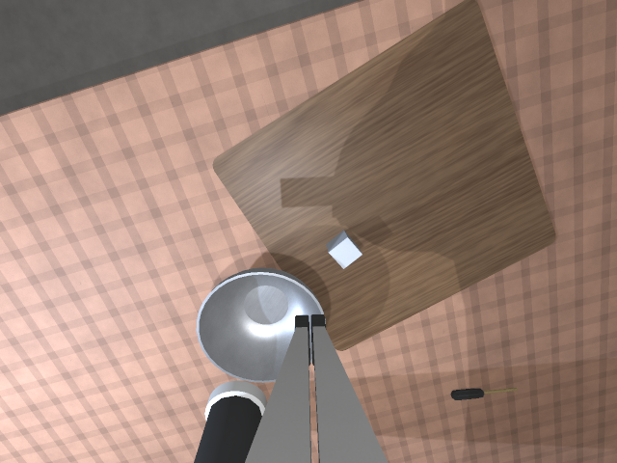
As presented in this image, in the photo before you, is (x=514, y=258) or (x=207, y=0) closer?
(x=514, y=258)

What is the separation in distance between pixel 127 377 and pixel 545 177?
2.081ft

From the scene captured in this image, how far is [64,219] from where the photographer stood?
36.7cm

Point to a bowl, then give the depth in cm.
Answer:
(254, 322), 41.5 cm

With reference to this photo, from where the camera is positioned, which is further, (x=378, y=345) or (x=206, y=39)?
(x=206, y=39)

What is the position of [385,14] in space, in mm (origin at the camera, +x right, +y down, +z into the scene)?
(81, -229, 318)

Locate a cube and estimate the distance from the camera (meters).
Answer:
[343,249], 0.361 meters

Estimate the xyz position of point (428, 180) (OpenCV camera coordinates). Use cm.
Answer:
(14.8, -6.3, 37.1)

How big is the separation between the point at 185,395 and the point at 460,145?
0.519 meters

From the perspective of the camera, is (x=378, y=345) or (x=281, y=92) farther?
(x=378, y=345)

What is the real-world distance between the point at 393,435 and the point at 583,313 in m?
0.348

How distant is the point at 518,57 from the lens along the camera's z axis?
33.6cm

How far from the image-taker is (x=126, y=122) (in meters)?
0.338

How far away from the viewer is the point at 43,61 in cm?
100.0

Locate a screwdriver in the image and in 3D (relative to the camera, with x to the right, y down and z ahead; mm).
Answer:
[474, 393], at (258, 250, 466)

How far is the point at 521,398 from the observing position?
48.9 centimetres

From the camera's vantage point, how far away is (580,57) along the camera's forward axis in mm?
339

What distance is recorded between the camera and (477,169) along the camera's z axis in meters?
0.370

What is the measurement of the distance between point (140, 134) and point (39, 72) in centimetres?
106.4

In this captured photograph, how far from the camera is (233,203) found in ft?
1.216
